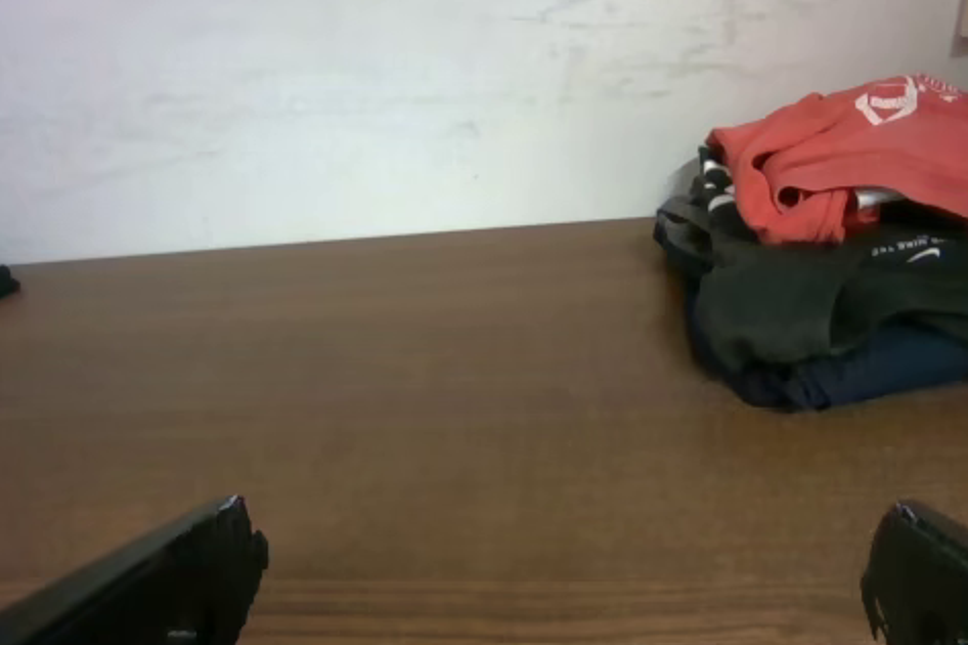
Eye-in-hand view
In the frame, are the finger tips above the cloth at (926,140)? No
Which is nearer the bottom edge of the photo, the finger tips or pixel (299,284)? The finger tips
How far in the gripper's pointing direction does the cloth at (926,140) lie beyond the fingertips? About 32 centimeters
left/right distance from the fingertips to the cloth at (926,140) Right by 21 centimeters
